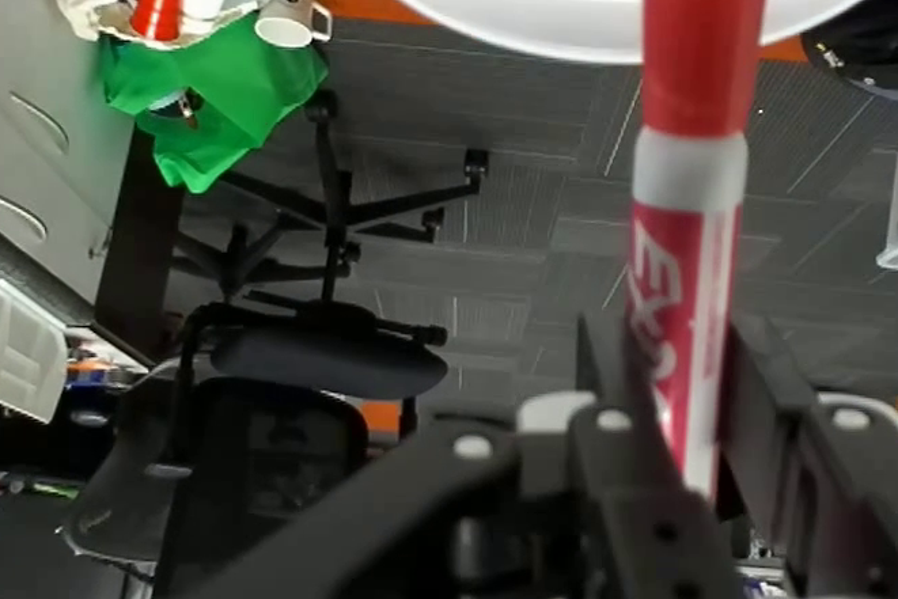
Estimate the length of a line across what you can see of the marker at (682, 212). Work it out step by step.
Physical size ≈ 1.6 cm
Opposite edges: (632, 207), (740, 218)
Size in pixels = √((740 − 632)² + (218 − 207)²) = 109 px
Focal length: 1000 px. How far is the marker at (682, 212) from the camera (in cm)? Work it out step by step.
Depth = focal length × physical size / size in pixels = 1000 × 1.6 / 109 = 14.7 cm
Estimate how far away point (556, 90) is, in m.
2.052
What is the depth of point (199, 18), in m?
1.601
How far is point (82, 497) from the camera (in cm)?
331.6
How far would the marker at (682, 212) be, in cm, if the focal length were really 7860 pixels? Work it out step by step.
Depth = focal length × physical size / size in pixels = 7860 × 1.6 / 109 = 115.4 cm
